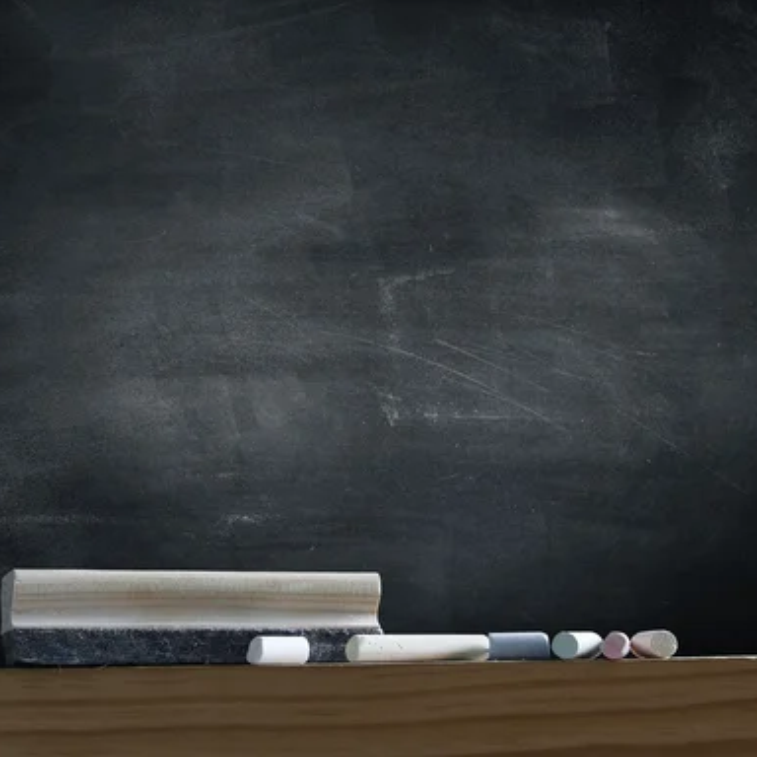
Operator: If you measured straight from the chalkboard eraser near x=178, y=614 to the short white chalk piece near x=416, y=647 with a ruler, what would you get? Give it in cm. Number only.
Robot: 9.1
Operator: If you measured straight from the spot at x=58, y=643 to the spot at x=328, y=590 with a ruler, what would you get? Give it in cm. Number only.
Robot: 11.6
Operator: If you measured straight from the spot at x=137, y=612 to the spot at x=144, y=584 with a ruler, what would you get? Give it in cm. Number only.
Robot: 1.0
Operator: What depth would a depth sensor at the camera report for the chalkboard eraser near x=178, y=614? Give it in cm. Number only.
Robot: 100.9
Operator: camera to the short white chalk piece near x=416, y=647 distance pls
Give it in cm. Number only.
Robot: 102.6
